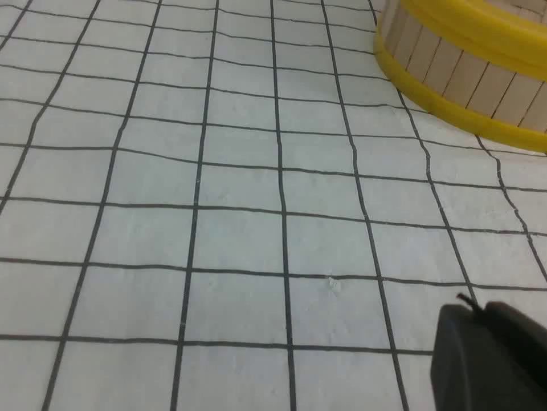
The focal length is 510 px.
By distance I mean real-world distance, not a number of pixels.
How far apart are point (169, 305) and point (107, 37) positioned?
0.821ft

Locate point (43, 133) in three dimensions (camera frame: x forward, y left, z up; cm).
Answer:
(30.5, 13.5, 4.2)

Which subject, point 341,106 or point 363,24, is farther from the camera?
point 363,24

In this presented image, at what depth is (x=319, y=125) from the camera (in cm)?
35.4

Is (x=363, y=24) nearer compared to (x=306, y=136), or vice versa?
(x=306, y=136)

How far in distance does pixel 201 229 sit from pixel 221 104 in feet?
0.390

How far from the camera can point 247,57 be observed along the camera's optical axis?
0.408 meters

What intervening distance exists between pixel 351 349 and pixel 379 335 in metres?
0.016

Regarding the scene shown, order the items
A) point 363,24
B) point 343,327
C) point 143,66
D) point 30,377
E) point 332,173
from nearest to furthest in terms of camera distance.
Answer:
point 30,377 → point 343,327 → point 332,173 → point 143,66 → point 363,24

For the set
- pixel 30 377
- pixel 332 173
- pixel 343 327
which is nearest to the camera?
pixel 30 377

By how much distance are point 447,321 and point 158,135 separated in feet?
0.809

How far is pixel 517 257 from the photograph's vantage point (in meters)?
0.292

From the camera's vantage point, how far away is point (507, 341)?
9.7 cm

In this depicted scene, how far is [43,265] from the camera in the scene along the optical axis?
9.42 inches

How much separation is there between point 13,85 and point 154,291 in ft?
0.621

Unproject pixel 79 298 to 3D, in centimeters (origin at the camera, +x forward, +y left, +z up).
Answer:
(23.0, 8.6, -4.1)

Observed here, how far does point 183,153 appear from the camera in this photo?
1.020ft

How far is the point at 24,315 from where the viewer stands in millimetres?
219

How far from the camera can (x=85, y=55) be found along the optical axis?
37.2 cm

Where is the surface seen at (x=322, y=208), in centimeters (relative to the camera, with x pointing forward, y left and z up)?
(29.5, -2.8, -0.2)

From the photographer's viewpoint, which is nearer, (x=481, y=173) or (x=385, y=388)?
(x=385, y=388)

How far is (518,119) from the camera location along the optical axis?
0.361 m

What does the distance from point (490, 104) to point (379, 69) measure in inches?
3.94
